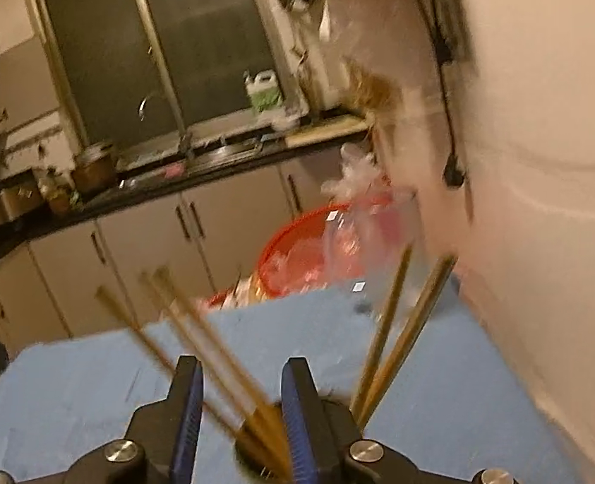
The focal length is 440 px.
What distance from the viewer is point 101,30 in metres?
1.839

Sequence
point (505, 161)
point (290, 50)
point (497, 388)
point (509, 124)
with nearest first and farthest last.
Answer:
1. point (497, 388)
2. point (509, 124)
3. point (505, 161)
4. point (290, 50)

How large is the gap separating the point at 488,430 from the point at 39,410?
1.721 feet

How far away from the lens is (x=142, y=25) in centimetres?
185.4

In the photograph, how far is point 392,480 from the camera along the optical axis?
7.2 cm

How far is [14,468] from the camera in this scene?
36.4 cm

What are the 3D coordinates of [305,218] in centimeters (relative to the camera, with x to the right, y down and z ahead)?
(1.8, -5.4, 100.6)

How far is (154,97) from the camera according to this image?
6.514 feet

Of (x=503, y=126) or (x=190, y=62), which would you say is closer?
(x=503, y=126)

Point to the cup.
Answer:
(274, 470)

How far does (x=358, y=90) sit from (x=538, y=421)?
936 millimetres

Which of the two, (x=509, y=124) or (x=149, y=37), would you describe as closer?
(x=509, y=124)

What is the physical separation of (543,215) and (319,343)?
30.9 cm

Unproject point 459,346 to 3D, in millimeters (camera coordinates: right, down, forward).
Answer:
(174, 108, 432)

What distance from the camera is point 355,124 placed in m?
1.452

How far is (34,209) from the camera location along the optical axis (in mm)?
1551

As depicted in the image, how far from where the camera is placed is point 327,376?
1.450 feet

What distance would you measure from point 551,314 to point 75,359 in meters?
0.671
